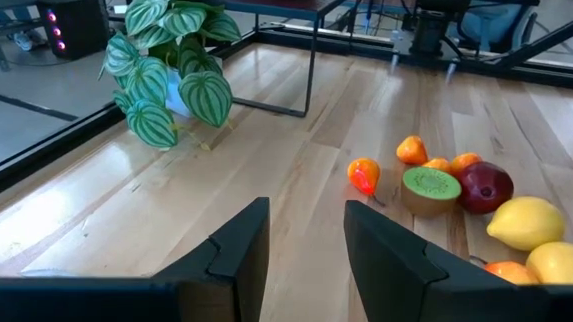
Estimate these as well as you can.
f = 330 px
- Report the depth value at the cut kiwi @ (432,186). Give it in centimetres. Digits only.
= 28.5
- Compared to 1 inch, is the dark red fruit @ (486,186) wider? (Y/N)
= Y.
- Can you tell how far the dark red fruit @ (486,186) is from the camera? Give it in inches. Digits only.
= 11.1
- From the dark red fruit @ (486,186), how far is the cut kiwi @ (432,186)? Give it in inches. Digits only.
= 1.8
